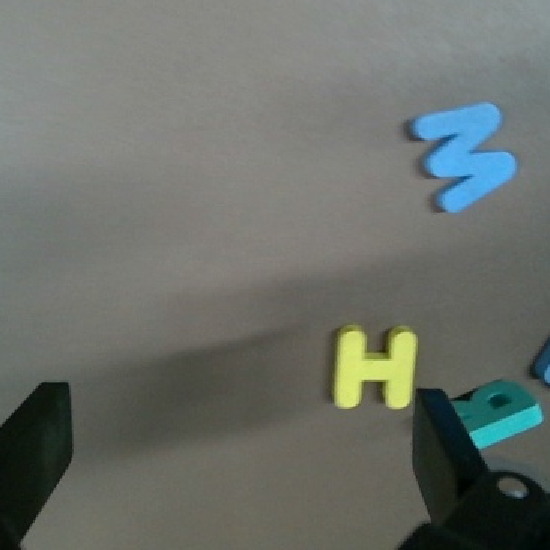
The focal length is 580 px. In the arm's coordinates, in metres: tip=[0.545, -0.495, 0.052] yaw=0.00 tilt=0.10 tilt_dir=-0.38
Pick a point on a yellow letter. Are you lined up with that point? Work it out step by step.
Yellow letter: at (389, 368)
Going straight down, the gripper lands at: (238, 337)
Offset right in the image: about 0.058 m
Offset up in the image: about -0.013 m
Image right, in the arm's axes = (cos(yaw), sin(yaw)) = (cos(0.00), sin(0.00)) = (1.000, 0.000)
Image up, in the arm's axes = (-sin(yaw), cos(yaw)) = (0.000, 1.000)
Move = offset right * image right + offset up * image up = 0.058 * (1.000, 0.000) + (-0.013) * (0.000, 1.000) = (0.058, -0.013) m
Target = tip + move = (0.545, -0.495) + (0.058, -0.013) = (0.603, -0.508) m
Length of the move = sqrt(0.058^2 + (-0.013)^2) = 0.059 m
Lined up (within 0.02 m)? 0.059 >= 0.02, so no
